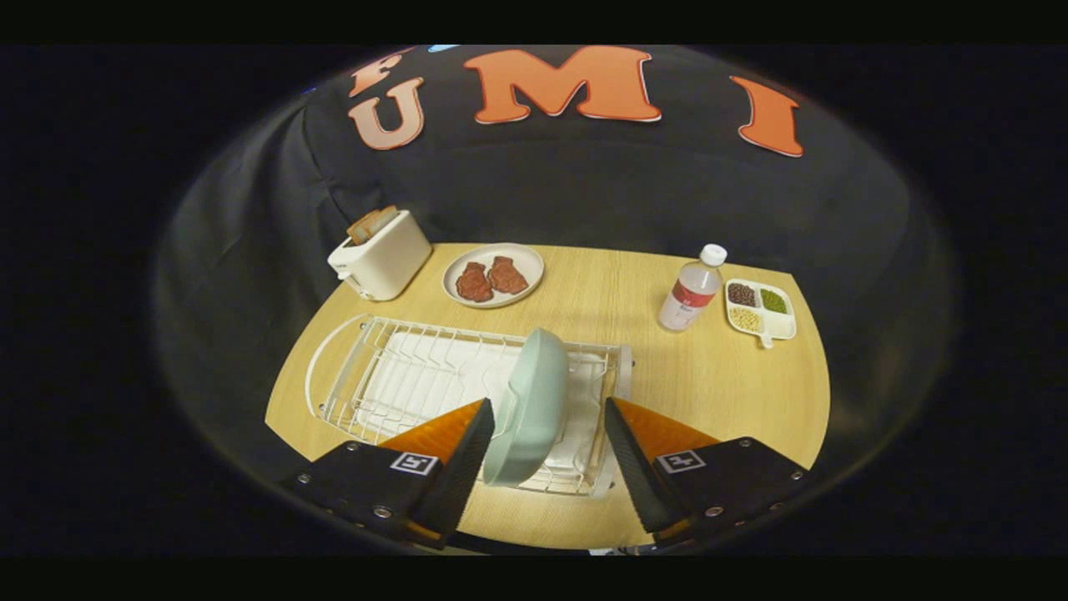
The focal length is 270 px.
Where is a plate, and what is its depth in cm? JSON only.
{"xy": [524, 257], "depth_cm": 52.0}
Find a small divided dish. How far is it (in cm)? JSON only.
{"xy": [754, 320], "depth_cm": 36.9}
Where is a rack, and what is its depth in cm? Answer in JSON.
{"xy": [420, 368], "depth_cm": 39.5}
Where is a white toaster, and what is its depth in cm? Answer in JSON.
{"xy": [376, 264], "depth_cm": 43.9}
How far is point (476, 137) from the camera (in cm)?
37.4
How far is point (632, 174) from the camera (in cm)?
38.5
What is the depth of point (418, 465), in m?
0.070
